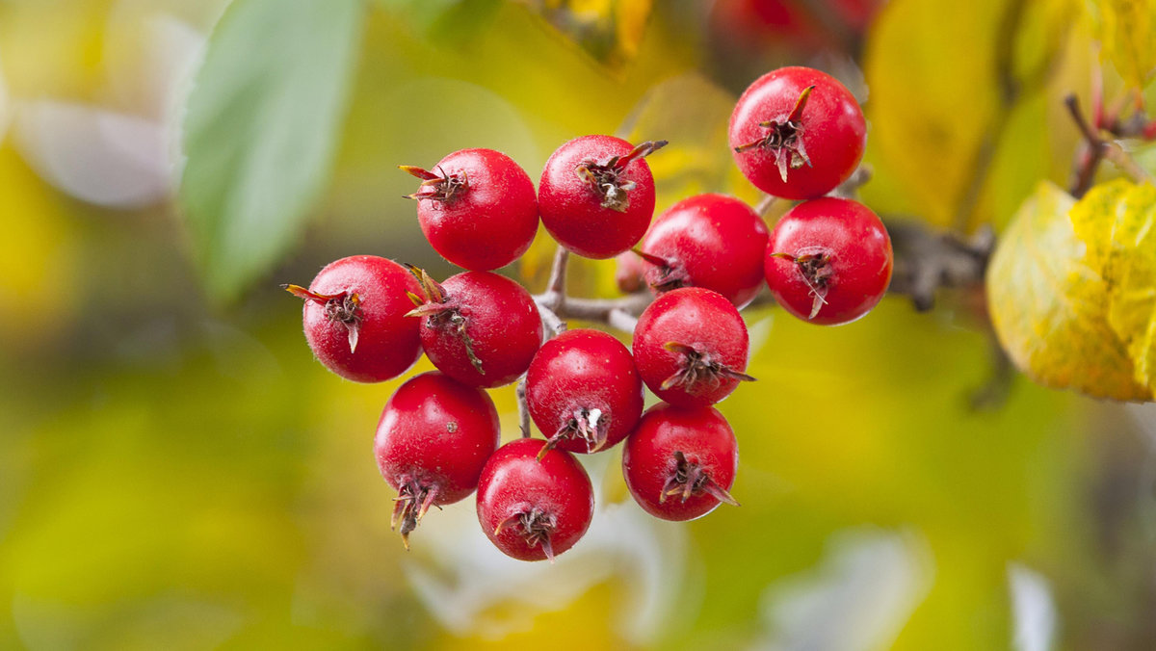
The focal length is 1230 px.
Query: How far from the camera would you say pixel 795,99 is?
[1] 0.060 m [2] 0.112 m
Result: 2
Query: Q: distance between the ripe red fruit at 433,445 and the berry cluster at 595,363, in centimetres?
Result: 1.7 cm.
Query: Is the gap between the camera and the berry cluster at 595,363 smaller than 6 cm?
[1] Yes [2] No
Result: 2
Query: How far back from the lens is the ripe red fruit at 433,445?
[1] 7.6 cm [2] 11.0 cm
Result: 2
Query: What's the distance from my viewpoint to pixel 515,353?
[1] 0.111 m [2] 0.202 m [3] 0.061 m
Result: 1
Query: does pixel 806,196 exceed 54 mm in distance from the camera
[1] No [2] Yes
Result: 2
